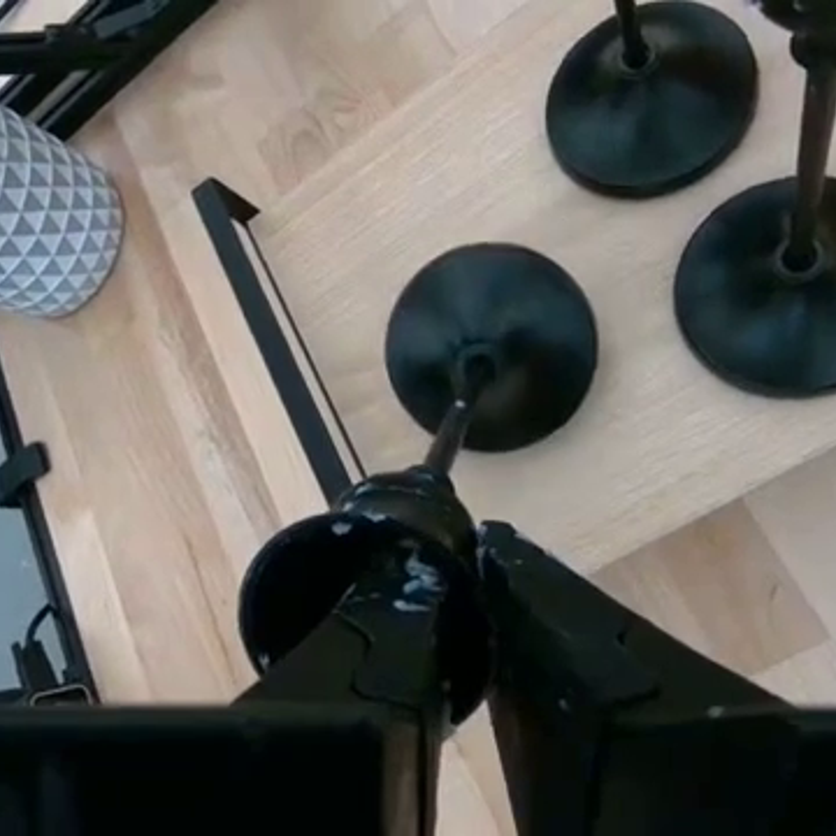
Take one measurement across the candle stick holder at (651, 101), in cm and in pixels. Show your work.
Real size ≈ 6.6 cm
Opposite edges: (549, 98), (755, 98)
Apparent size = 755 − 549 = 206 px
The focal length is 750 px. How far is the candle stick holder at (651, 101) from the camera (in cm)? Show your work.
Depth = focal length × real size / apparent size = 750 × 6.6 / 206 = 24.0 cm
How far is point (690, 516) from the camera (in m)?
0.23
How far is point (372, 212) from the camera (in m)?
0.30
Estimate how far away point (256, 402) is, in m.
0.49
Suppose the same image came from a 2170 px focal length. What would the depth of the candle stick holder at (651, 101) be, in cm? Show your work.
Depth = focal length × real size / apparent size = 2170 × 6.6 / 206 = 69.5 cm
